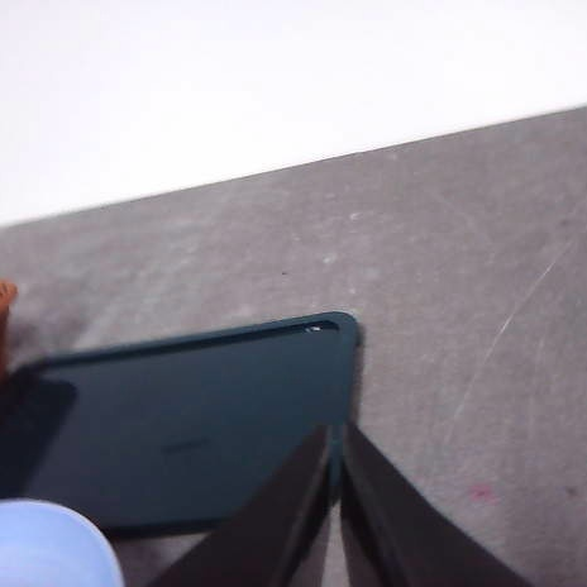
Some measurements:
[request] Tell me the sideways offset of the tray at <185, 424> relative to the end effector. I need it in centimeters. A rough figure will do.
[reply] left 9
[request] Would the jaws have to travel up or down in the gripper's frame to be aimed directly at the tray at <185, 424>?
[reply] down
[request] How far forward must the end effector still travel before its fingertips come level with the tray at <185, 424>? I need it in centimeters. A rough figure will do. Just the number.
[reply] 19
